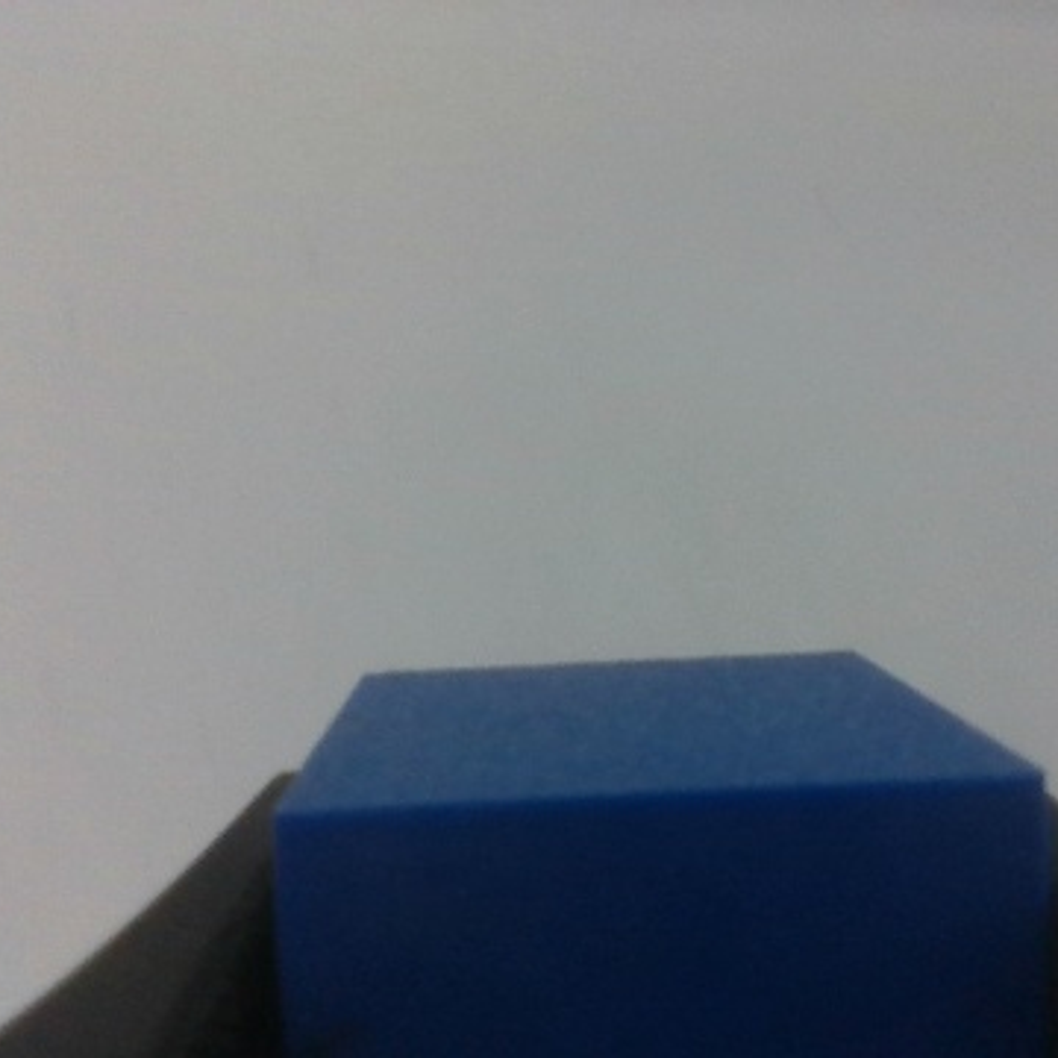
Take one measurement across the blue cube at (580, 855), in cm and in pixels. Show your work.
Actual size ~ 5.6 cm
Endpoints: (277, 855), (1047, 855)
Size in pixels = 1047 - 277 = 770 px
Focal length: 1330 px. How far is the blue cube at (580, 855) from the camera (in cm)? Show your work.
Depth = focal length * actual size / size in pixels = 1330 * 5.6 / 770 = 9.7 cm
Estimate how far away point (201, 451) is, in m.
0.302
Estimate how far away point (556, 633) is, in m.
0.306
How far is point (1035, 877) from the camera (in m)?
0.093
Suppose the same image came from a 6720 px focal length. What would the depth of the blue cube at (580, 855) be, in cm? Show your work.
Depth = focal length * actual size / size in pixels = 6720 * 5.6 / 770 = 48.9 cm
